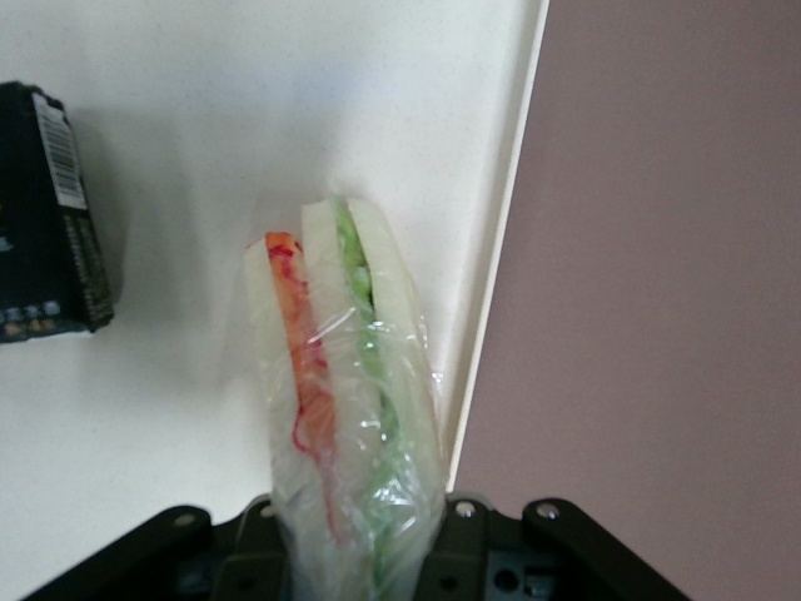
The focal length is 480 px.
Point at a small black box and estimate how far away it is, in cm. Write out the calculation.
Position in the image: (50, 212)
Edges: (56, 100), (56, 333)
Size in the image = 333 - 100 = 233 px
Real size ~ 7.5 cm
Depth = focal length * real size / size in the image = 480 * 7.5 / 233 = 15.5 cm
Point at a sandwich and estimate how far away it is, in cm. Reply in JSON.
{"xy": [338, 388], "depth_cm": 12.5}
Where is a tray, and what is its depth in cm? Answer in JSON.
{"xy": [250, 113], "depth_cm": 17.6}
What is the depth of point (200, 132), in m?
0.173
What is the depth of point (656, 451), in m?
0.240
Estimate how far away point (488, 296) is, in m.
0.204
